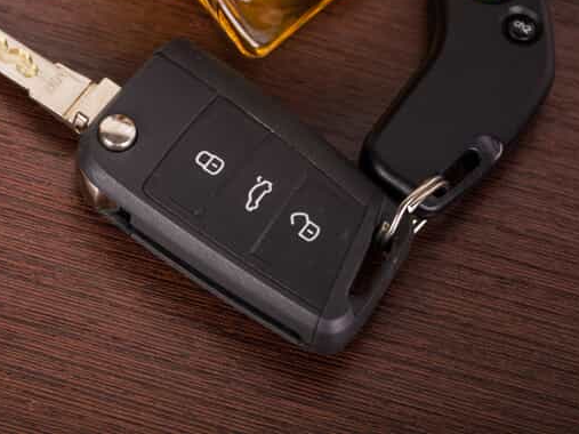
[request] Test: the black key fob located at [240, 197] width greater than 10 cm?
[reply] No.
[request] How much distance separates the camera from the metal key blade located at [21, 63]?
[reply] 33.0 cm.
[request] What's the as-the-crow-flies distance from the black key fob located at [240, 197] to the key ring located at [411, 207]?
[reply] 3.8 cm.
